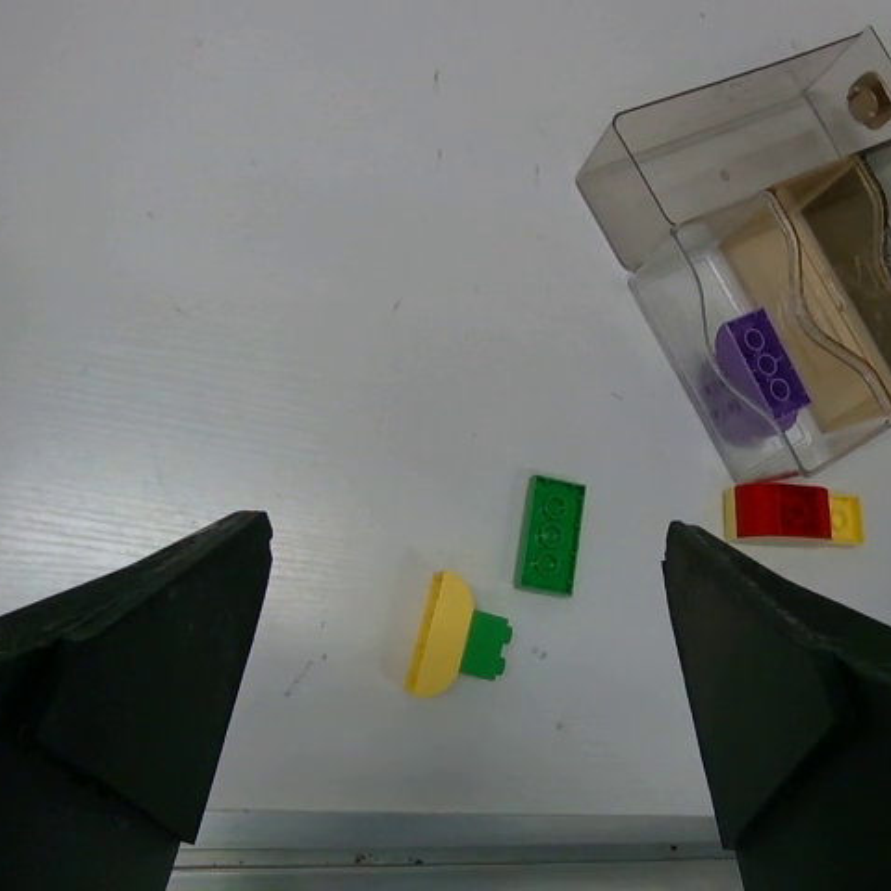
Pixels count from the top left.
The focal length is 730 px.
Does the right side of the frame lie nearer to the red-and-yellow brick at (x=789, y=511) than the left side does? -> yes
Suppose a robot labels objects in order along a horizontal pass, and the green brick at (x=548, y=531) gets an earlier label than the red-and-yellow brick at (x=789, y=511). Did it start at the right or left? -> left
